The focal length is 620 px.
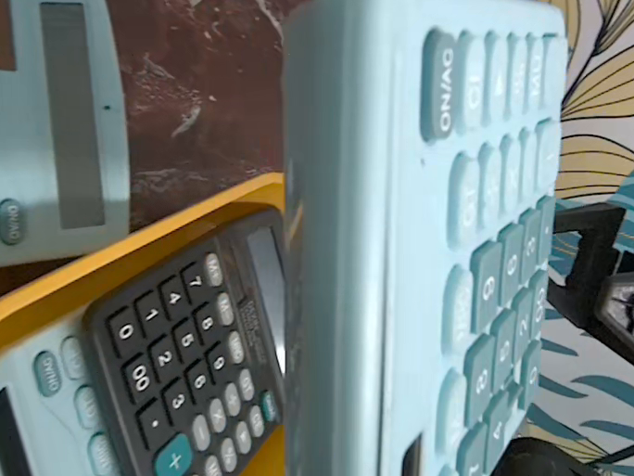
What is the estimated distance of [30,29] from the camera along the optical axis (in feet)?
0.905

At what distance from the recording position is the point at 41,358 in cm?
26.7

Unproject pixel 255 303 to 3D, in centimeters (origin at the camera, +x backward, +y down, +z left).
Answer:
(-37.3, 3.5, 3.6)

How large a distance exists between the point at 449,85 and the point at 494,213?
40mm

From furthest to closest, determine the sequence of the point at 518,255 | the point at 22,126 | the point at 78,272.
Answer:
the point at 22,126 → the point at 78,272 → the point at 518,255

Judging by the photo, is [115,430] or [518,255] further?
[115,430]

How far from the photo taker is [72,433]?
279mm

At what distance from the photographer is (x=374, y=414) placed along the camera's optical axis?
7.6 centimetres

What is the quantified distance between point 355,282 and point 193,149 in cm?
33.2

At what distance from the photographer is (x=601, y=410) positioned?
0.769 m

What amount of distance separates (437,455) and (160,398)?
8.07 inches

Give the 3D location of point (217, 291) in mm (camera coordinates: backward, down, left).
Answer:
(-344, 26, 54)

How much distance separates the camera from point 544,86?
16.3cm

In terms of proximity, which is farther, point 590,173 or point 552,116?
point 590,173

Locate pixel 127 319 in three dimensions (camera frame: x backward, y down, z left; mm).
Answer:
(-285, 33, 85)

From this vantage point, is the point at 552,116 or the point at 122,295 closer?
the point at 552,116

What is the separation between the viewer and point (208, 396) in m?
0.331

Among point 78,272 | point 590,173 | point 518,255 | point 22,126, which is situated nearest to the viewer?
point 518,255

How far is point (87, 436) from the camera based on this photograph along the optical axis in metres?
0.285

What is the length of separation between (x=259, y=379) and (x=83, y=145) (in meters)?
0.162

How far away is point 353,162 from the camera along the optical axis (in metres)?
0.069

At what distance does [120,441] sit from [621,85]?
610 millimetres

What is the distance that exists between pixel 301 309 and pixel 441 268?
4.1cm
